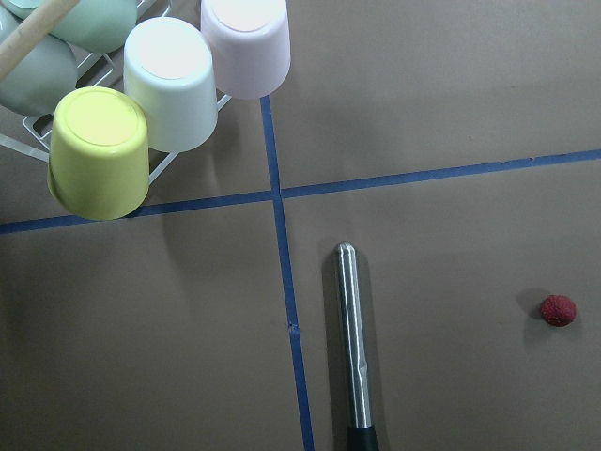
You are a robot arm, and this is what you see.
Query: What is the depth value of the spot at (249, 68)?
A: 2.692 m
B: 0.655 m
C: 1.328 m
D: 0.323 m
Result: D: 0.323 m
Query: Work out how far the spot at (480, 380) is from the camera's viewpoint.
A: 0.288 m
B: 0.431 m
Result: B: 0.431 m
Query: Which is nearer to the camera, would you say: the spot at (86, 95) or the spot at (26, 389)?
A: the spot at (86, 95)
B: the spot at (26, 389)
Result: A: the spot at (86, 95)
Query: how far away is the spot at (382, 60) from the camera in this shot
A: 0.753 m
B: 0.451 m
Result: B: 0.451 m
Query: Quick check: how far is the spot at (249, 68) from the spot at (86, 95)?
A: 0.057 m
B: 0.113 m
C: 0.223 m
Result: B: 0.113 m
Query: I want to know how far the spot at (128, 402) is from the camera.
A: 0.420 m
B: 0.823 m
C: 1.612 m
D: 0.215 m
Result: A: 0.420 m
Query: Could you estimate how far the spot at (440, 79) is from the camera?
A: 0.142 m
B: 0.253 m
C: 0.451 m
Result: C: 0.451 m
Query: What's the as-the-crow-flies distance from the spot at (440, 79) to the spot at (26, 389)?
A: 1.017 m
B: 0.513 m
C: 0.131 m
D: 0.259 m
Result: B: 0.513 m
